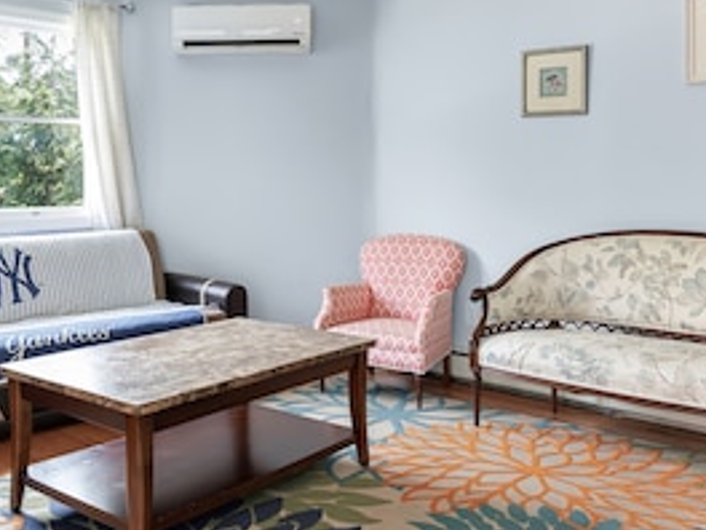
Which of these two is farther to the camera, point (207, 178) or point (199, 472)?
point (207, 178)

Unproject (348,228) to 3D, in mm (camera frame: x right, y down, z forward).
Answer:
(-53, -224, 5239)

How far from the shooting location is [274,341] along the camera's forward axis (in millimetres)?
3329

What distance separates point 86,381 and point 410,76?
10.1 ft

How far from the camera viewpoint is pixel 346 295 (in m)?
4.75

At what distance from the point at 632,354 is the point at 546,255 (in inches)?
36.4

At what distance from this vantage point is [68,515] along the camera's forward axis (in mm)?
2808

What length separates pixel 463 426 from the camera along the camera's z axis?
415cm

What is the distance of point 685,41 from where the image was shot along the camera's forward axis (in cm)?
422

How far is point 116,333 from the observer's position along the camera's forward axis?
12.9 feet

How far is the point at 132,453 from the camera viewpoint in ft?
7.87

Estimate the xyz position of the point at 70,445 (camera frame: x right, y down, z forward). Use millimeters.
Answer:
(-1279, 825, 3635)

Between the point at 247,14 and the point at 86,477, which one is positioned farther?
the point at 247,14

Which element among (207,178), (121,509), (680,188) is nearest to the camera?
(121,509)

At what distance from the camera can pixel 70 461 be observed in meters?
2.93

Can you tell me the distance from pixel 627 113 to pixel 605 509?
203 cm

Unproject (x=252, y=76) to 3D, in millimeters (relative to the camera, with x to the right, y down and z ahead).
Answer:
(-625, -1156, 5075)

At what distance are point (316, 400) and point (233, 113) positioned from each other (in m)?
1.84

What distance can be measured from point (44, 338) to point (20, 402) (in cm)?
99

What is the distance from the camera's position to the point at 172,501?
2.66 meters

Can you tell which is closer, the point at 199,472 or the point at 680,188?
the point at 199,472

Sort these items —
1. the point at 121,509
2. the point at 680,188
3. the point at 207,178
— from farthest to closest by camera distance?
the point at 207,178
the point at 680,188
the point at 121,509

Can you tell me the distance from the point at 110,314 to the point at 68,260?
0.43 m
